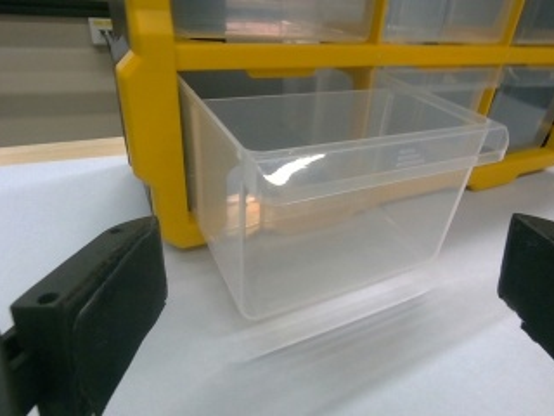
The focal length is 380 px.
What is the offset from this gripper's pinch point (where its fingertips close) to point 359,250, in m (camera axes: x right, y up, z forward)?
(0.023, -0.012, 0.057)

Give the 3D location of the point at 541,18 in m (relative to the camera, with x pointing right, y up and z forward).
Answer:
(0.203, 0.146, 0.276)

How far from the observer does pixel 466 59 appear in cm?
25.3

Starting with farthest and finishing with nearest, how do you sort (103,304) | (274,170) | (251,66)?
(251,66)
(274,170)
(103,304)

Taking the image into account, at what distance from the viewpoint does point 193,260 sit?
0.226 metres

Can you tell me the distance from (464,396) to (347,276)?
0.239 ft

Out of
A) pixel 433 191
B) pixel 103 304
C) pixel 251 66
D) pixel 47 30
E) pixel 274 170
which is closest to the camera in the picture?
pixel 103 304

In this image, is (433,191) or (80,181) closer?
(433,191)

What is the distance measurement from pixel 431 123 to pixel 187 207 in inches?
5.46

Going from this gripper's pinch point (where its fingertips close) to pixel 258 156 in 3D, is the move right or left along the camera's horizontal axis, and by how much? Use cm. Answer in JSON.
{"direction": "left", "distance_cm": 2.0}

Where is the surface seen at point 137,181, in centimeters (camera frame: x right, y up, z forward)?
(-11.0, 2.1, 30.2)

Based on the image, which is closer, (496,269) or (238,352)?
(238,352)

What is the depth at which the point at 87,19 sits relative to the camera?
3.793 feet

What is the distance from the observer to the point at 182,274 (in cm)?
21.6

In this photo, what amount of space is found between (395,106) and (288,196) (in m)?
0.124

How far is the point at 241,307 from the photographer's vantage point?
0.160 m

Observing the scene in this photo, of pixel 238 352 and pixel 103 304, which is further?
pixel 238 352

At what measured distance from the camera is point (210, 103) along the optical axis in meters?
0.187

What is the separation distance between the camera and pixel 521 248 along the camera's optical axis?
3.21 inches

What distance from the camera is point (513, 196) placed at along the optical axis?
32.0 centimetres

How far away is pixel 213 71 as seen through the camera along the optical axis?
0.631 ft

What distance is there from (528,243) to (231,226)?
104 mm

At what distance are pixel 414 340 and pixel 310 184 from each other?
0.114 m

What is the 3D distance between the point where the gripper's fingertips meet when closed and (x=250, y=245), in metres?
0.039

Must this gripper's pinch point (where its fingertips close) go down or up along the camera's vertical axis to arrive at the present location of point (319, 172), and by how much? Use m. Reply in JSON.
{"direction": "up", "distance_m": 0.019}

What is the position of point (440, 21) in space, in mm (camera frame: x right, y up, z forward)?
(108, 123, 242)

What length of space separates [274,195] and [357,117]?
0.383 feet
